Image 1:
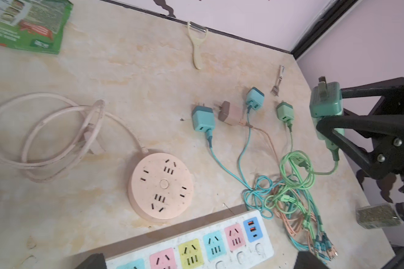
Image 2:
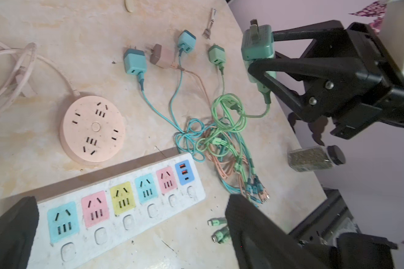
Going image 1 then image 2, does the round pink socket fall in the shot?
no

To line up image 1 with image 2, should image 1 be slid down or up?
up

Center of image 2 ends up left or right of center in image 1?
right

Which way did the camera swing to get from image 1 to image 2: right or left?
right

